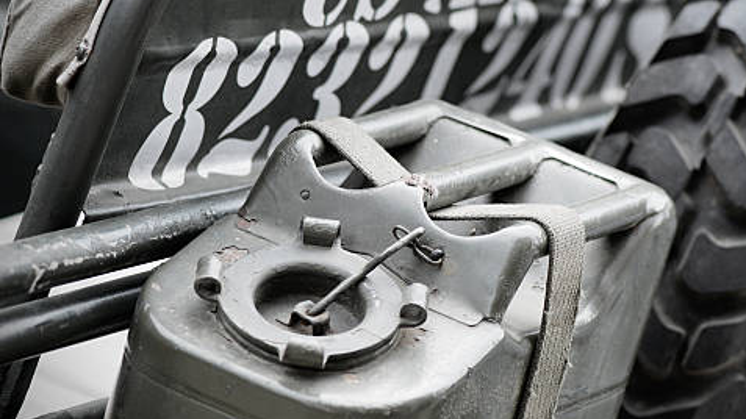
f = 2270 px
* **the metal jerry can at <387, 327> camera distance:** 1.2 m
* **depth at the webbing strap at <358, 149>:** 1.3 m
